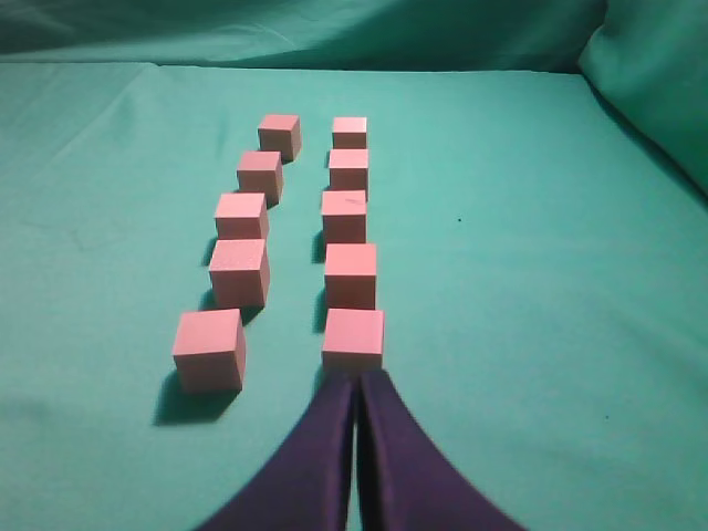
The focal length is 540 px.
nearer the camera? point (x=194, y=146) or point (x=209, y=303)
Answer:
Point (x=209, y=303)
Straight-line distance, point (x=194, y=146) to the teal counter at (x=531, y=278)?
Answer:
0.324 metres
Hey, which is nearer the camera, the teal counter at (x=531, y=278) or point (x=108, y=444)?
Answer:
Point (x=108, y=444)
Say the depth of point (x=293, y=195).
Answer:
0.433 metres
